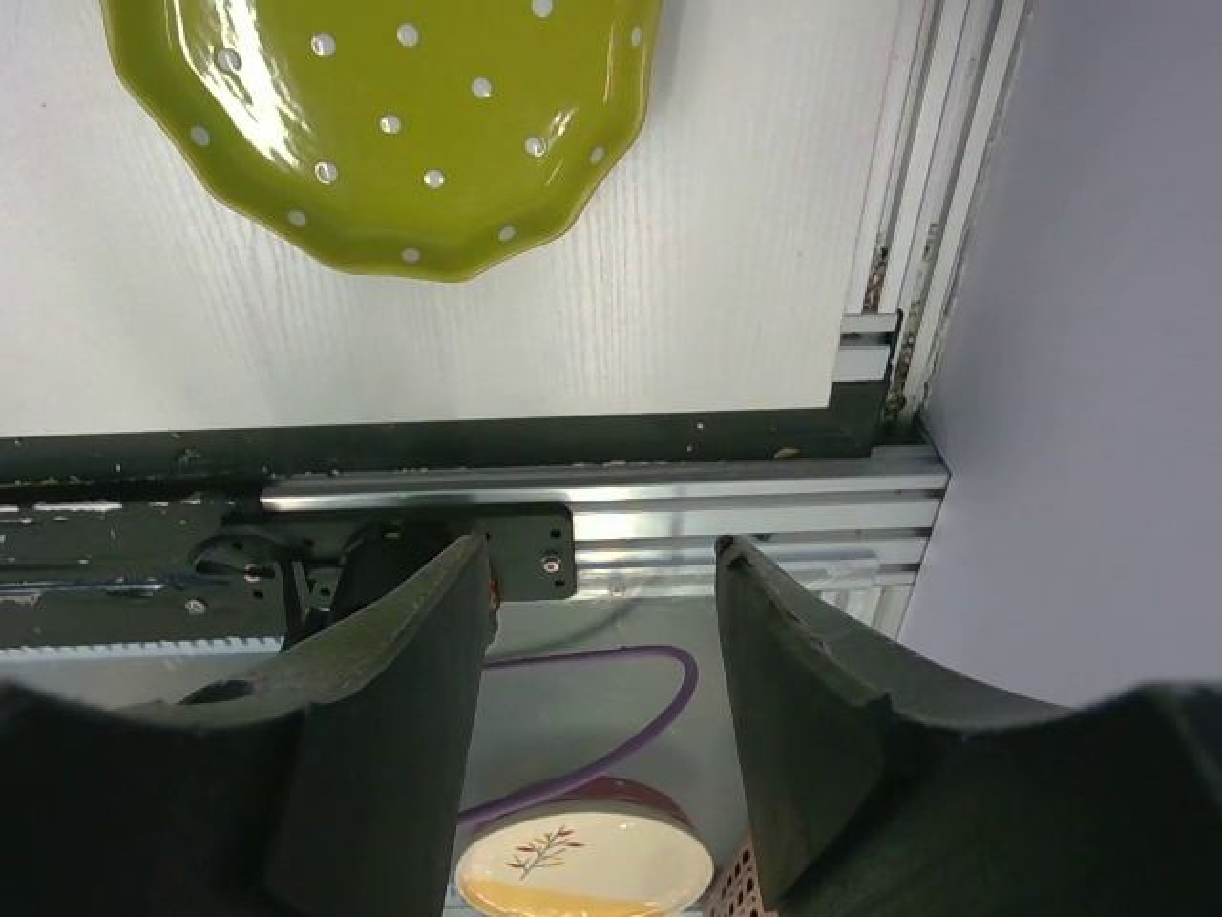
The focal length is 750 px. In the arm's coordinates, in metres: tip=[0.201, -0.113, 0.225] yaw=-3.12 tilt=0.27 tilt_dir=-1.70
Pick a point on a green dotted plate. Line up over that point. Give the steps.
Green dotted plate: at (413, 138)
Going straight down, the gripper lands at: (583, 211)
Error right in the picture ~ -0.067 m
Error up in the picture ~ 0.033 m
Picture right, in the arm's axes = (cos(yaw), sin(yaw)) = (cos(-3.12), sin(-3.12)) = (-1.000, -0.022)
Picture up, in the arm's axes = (-sin(yaw), cos(yaw)) = (0.022, -1.000)
Move = error right * picture right + error up * picture up = -0.067 * (-1.000, -0.022) + 0.033 * (0.022, -1.000) = (0.068, -0.032) m
New position = tip + move = (0.201, -0.113) + (0.068, -0.032) = (0.269, -0.145) m
Distance to move = sqrt(0.068**2 + (-0.032)**2) = 0.075 m
Already lined up (within 0.02 m)? 0.075 >= 0.02, so no
